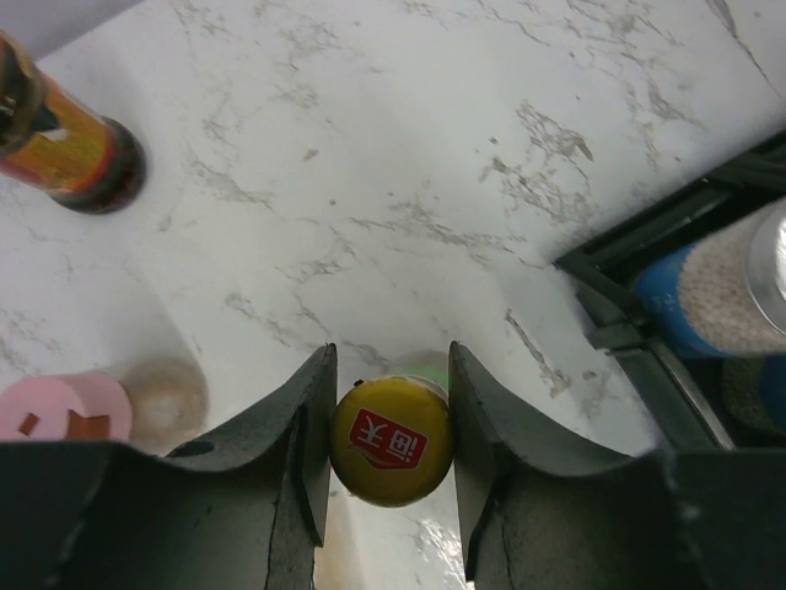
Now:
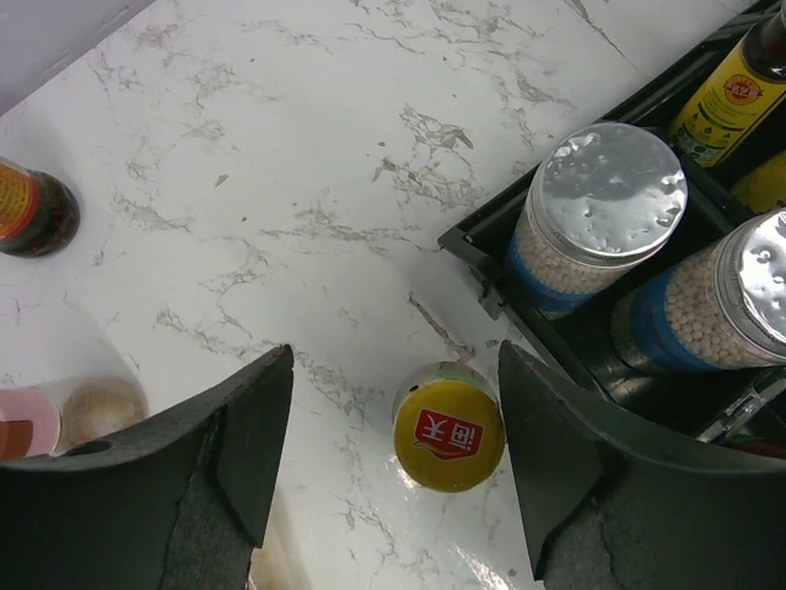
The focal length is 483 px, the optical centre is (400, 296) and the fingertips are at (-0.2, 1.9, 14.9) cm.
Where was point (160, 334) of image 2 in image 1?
[228, 318]
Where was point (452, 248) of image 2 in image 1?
[576, 273]
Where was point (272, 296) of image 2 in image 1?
[356, 293]
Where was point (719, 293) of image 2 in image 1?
out of view
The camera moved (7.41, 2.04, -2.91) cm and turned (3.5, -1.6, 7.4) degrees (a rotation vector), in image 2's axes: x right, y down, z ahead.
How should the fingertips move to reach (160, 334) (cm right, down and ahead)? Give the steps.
Match in image 1: (228, 318)
Lens distortion: small
With the camera's turn undone = (228, 318) rotated by (-3.5, 1.6, -7.4) degrees = (248, 368)
Disparity in x = 248 − 160 = 88 px
Pixels from centre = 248 − 400 = -152 px
Depth = (focal length × move right − pixels from centre × move ahead) ÷ disparity = (483 × 7.41 − (-152) × (-2.91)) ÷ 88 = (3579.03 − 442.32) ÷ 88 = 3136.71 ÷ 88 = 35.6 cm
Right of the camera ≈ -17.8 cm
Down from the camera ≈ 2.8 cm
Offset = (right, down, depth) − fingertips = (-17.8, 2.8, 35.6) − (-0.2, 1.9, 14.9) = (-17.6, 0.9, 20.7) cm
Between the fingers? no
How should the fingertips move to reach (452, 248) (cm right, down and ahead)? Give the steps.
Match in image 1: (576, 273)
Lens distortion: small
With the camera's turn undone = (576, 273) rotated by (-3.5, 1.6, -7.4) degrees = (588, 279)
Disparity in x = 588 − 452 = 136 px
Pixels from centre = 588 − 400 = 188 px
Depth = (focal length × move right − pixels from centre × move ahead) ÷ disparity = (483 × 7.41 − 188 × (-2.91)) ÷ 136 = (3579.03 − (-547.08)) ÷ 136 = 4126.11 ÷ 136 = 30.3 cm
Right of the camera = (x − centre x) × depth ÷ focal length = (452 − 400) × 30.3 ÷ 483 = 3.3 cm
Down from the camera = (y − centre y) × depth ÷ focal length = (248 − 296) × 30.3 ÷ 483 = -3.0 cm
Offset = (right, down, depth) − fingertips = (3.3, -3.0, 30.3) − (-0.2, 1.9, 14.9) = (3.5, -4.9, 15.4) cm
Between the fingers? no
